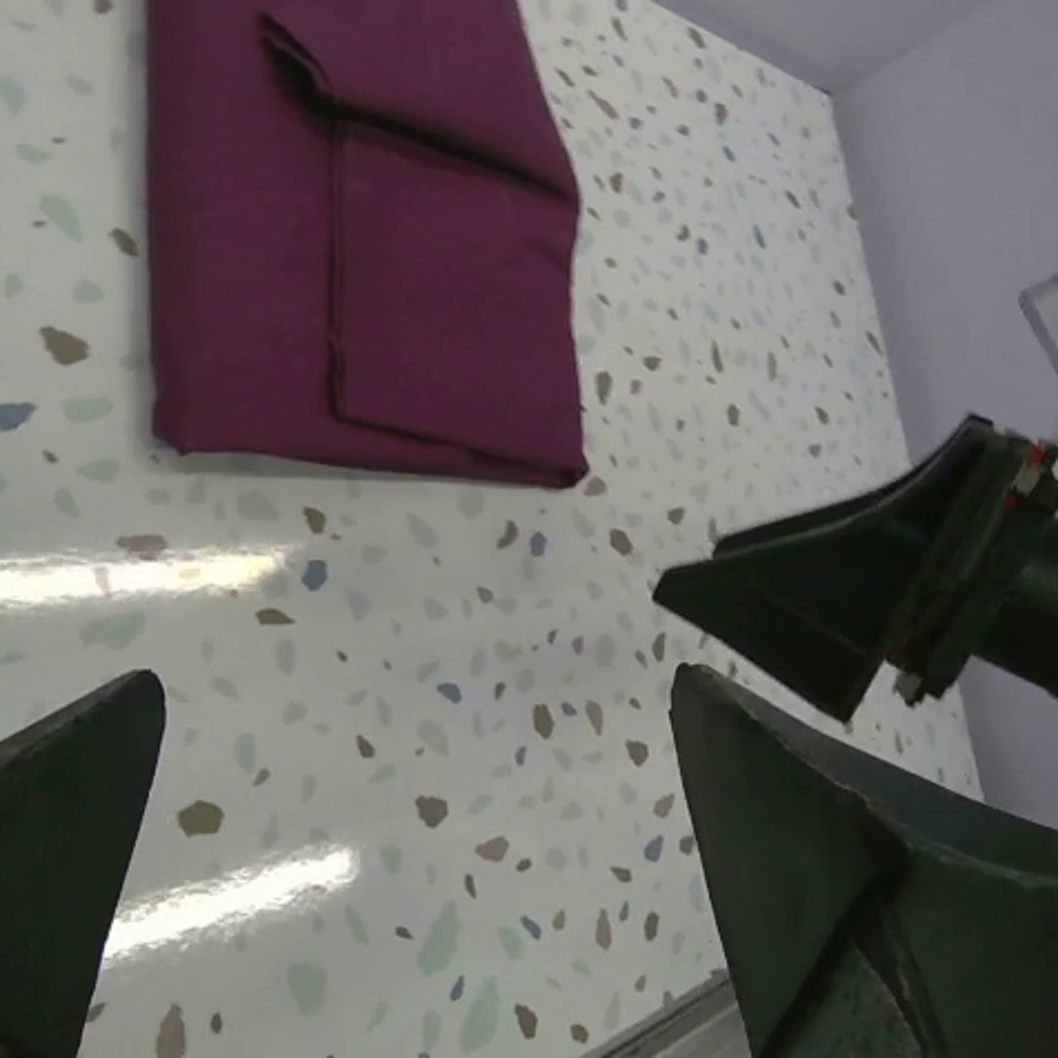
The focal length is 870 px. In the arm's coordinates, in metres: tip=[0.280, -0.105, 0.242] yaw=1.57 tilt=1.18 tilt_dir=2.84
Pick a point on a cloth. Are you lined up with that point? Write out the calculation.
Cloth: pixel (365, 201)
Spot straight below the gripper: (75, 712)
Error right in the picture: about 0.103 m
Error up in the picture: about 0.251 m
Picture right, in the arm's axes = (cos(yaw), sin(yaw)) = (cos(1.57), sin(1.57)) = (0.001, 1.000)
Picture up, in the arm's axes = (-sin(yaw), cos(yaw)) = (-1.000, 0.001)
Move = error right * picture right + error up * picture up = 0.103 * (0.001, 1.000) + 0.251 * (-1.000, 0.001) = (-0.251, 0.103) m
New position = tip + move = (0.280, -0.105) + (-0.251, 0.103) = (0.029, -0.002) m
Distance to move = sqrt((-0.251)^2 + 0.103^2) = 0.271 m
Lined up (within 0.02 m)? 0.271 >= 0.02, so no
